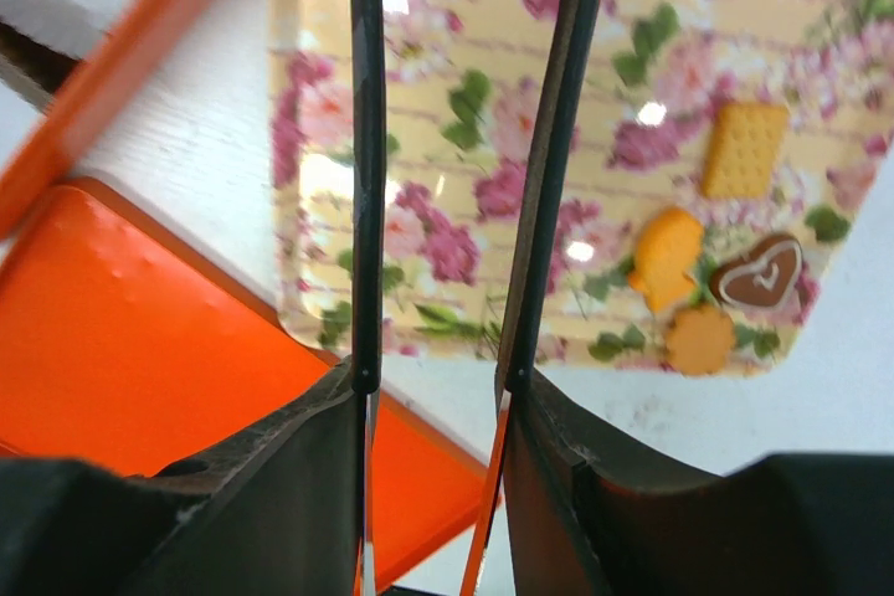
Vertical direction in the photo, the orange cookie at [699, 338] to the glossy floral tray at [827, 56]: up.
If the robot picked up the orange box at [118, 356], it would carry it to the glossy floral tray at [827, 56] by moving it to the right in the frame.
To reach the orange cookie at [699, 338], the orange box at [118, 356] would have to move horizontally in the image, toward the right.
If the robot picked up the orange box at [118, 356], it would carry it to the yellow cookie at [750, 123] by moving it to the right in the frame.
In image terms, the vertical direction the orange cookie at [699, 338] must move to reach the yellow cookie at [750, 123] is up.
